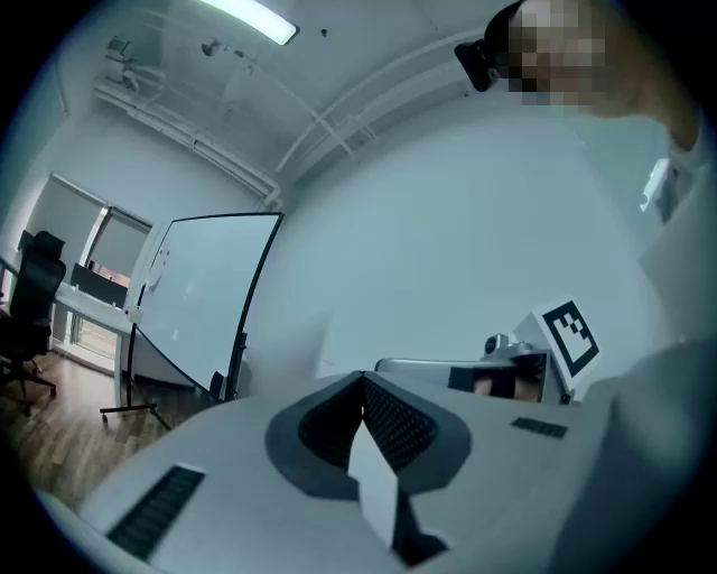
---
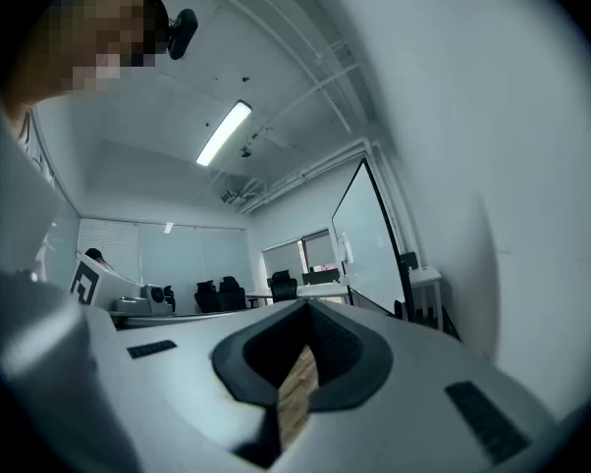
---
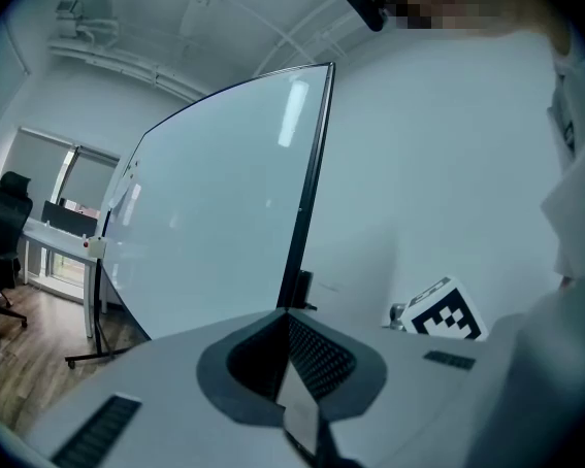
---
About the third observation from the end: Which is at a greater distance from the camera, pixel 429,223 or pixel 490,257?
Pixel 429,223
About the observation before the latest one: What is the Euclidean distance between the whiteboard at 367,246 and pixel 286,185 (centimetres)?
235.0 cm
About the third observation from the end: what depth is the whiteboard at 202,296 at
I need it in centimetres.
63.6 cm
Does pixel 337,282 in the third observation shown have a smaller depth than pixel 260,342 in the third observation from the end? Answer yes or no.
Yes
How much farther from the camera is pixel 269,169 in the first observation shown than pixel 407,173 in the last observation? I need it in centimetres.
147.3 cm
